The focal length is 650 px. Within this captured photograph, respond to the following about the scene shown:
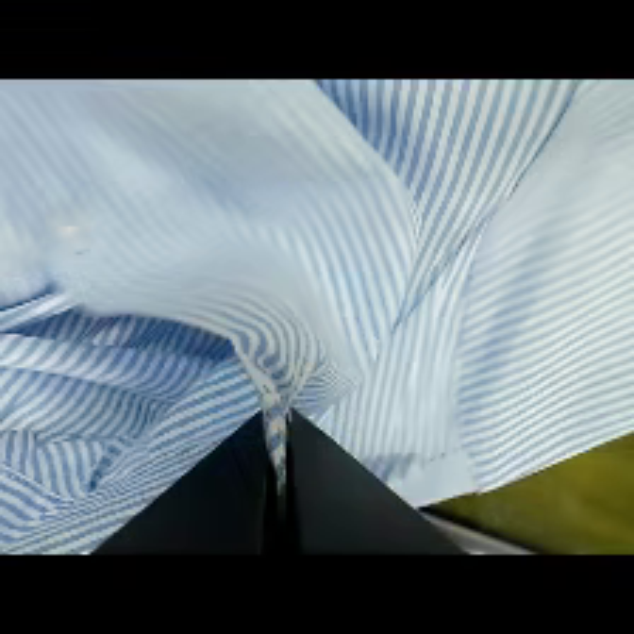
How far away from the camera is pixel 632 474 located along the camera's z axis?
0.897ft
